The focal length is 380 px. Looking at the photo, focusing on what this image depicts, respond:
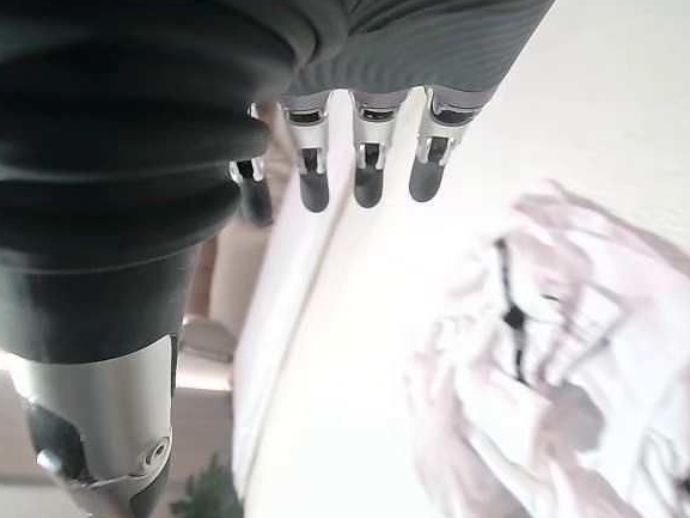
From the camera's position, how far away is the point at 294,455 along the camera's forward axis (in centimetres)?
85.9

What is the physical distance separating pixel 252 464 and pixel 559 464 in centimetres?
107.8

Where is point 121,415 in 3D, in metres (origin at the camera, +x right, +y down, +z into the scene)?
(-0.039, 0.028, 0.064)

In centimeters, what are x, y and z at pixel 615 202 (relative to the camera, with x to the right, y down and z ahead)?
(23.9, -4.9, 34.9)

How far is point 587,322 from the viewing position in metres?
0.32

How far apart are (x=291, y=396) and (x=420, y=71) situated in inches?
37.84

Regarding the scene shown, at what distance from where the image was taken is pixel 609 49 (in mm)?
388

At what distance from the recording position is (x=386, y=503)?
52.2 cm

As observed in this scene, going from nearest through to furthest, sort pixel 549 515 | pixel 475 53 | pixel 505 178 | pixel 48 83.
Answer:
pixel 48 83
pixel 475 53
pixel 549 515
pixel 505 178

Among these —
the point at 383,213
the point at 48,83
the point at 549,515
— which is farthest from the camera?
the point at 383,213

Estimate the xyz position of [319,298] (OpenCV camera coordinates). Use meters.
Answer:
(-0.061, 0.097, 0.910)

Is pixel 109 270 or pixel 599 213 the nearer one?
pixel 109 270

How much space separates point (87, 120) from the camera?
0.145ft

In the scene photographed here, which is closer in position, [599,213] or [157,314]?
[157,314]

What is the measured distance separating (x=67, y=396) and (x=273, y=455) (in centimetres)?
106.6

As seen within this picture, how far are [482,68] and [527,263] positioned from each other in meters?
0.32

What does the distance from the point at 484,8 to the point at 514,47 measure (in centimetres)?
2.0

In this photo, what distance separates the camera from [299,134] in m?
0.14

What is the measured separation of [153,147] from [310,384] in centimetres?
86.5

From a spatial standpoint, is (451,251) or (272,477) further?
(272,477)

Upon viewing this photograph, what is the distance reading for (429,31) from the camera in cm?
8.1

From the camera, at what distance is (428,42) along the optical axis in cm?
8.5

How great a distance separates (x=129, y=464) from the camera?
6.8 cm
